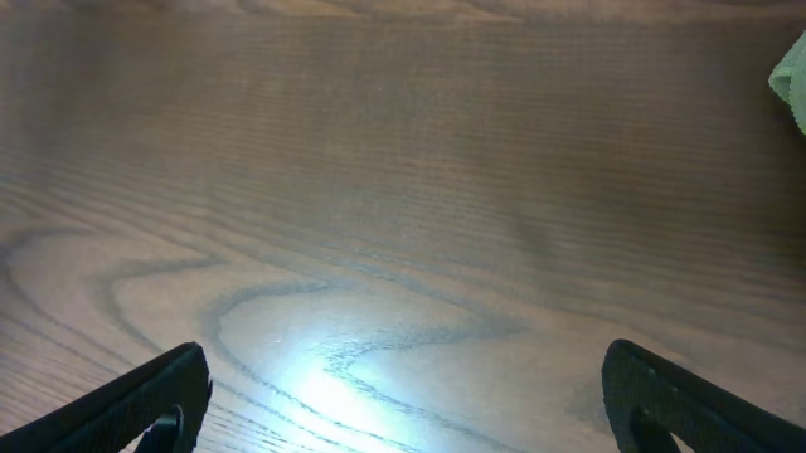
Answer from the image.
### If the end effector travels 20 centimetres straight along where it's pointed, does it stop short of the green cloth at (x=785, y=89)? Write 1 for yes and 0 for no.
0

### Lining up with the green cloth at (x=785, y=89) — what's the left/right and up/down move for the gripper in centimetres? Tell me briefly.
Approximately 19.4 centimetres to the right and 4.8 centimetres up.

